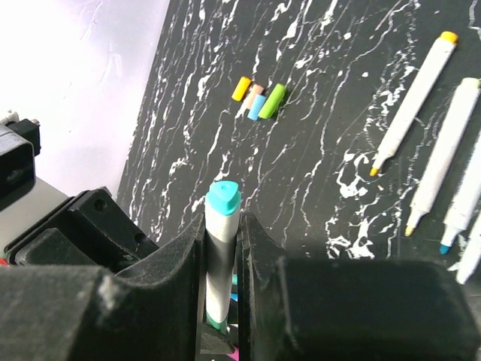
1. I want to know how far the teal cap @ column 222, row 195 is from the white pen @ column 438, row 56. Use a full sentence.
The direct distance between the teal cap @ column 222, row 195 and the white pen @ column 438, row 56 works out to 201 mm.
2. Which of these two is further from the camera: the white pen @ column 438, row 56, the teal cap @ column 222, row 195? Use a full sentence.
In terms of distance to the camera, between the white pen @ column 438, row 56 and the teal cap @ column 222, row 195 the larger belongs to the white pen.
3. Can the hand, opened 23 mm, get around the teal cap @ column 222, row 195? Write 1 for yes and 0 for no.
1
